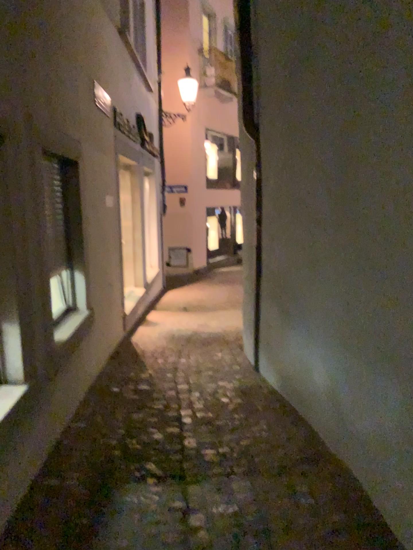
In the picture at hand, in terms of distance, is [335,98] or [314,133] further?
[314,133]

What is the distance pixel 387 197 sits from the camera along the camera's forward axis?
193cm

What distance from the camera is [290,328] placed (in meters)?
3.33

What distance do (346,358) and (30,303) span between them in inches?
64.2

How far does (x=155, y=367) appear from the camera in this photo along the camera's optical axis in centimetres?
450

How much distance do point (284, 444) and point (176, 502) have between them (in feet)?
2.73

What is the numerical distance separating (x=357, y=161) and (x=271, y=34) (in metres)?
1.51

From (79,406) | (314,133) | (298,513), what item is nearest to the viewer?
(298,513)

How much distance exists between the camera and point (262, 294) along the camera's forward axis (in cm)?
400

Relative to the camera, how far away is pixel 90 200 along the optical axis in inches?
147

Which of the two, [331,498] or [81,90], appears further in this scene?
[81,90]

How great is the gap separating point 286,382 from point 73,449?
1.59 metres

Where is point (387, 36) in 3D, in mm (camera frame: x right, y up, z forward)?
(733, 940, 1855)

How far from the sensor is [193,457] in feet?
8.81

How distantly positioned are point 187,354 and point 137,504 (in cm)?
277

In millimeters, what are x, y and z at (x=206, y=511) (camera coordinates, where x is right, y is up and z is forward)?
(4, -1136, 2150)

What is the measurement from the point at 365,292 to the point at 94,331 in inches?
91.3

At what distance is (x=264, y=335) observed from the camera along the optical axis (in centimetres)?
402

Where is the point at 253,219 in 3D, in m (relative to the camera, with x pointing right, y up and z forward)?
(0.44, 0.45, 4.16)

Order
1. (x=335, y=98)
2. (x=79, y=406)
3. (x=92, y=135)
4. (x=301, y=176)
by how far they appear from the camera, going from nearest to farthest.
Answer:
(x=335, y=98) → (x=301, y=176) → (x=79, y=406) → (x=92, y=135)

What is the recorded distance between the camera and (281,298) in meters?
3.49

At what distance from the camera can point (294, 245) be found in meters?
3.16

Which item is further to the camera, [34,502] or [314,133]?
[314,133]
